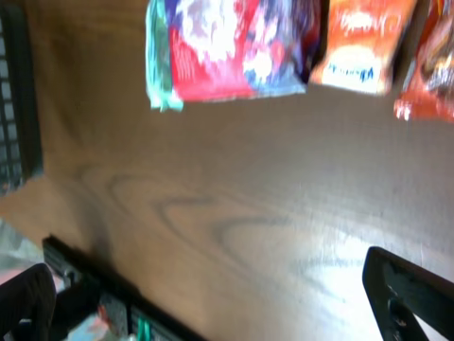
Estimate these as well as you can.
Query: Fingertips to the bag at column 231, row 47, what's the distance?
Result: I'd put it at 175mm.
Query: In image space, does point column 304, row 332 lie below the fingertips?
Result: Yes.
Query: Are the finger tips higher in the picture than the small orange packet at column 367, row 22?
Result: No.
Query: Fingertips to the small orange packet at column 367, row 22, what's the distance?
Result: I'd put it at 184mm.
